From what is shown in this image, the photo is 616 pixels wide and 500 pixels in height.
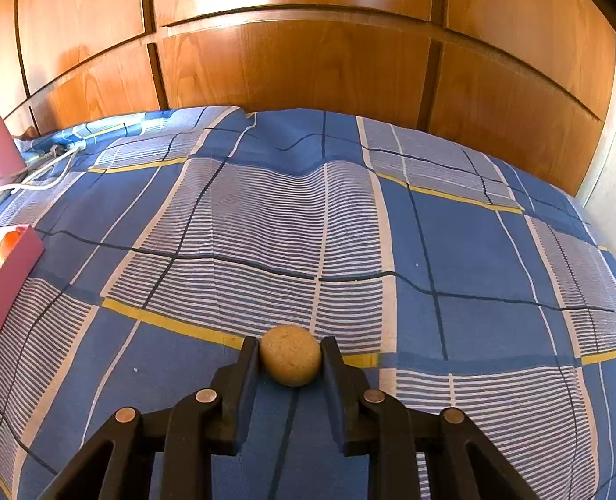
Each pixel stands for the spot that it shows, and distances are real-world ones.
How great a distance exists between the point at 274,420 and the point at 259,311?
0.06 meters

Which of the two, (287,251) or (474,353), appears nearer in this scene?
(474,353)

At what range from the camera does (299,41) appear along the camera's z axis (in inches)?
10.75

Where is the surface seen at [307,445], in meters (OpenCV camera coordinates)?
(0.001, 0.079, 0.089)

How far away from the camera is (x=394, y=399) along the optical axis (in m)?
0.08

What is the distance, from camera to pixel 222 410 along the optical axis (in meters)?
0.07

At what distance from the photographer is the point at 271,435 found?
9.1 cm

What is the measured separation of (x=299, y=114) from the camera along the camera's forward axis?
0.986 feet

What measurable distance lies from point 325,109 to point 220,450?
0.38 meters

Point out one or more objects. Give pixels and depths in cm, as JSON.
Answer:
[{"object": "tan round fruit", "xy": [290, 354], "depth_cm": 10.3}, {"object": "blue checked cloth", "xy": [448, 252], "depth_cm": 17.2}, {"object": "wooden panel wall", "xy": [295, 55], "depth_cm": 28.8}]

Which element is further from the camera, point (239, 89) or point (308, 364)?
point (239, 89)

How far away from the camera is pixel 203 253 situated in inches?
6.38

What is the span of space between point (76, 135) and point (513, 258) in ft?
2.19

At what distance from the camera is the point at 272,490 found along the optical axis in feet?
0.24

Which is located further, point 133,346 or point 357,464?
point 133,346

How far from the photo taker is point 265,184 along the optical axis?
214 mm

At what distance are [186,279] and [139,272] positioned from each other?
0.123 feet

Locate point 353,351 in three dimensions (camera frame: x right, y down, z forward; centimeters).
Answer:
(2.2, 4.8, 12.0)
